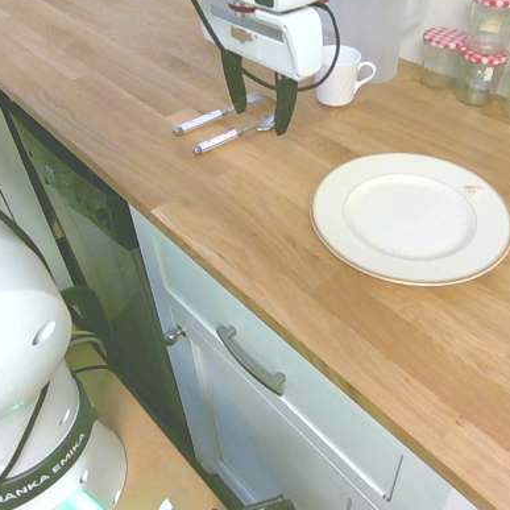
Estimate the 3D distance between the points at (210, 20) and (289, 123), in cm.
16.7
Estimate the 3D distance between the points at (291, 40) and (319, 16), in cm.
4.4
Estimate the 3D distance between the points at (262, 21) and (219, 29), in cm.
9.2
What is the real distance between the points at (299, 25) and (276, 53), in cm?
5.4
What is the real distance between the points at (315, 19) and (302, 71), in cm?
5.9
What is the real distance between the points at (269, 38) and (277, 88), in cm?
6.5
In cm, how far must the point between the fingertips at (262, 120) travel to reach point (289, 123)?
5.1
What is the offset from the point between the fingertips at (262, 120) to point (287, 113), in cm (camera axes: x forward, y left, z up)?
-4.8, -3.6, 0.2
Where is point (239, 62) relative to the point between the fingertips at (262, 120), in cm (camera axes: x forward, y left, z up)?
-2.2, 3.0, 7.5
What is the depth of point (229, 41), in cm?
66.0
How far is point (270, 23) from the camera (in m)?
0.590
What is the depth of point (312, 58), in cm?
58.7
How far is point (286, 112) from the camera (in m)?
0.666
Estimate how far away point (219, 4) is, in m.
0.648
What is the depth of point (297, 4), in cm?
55.2
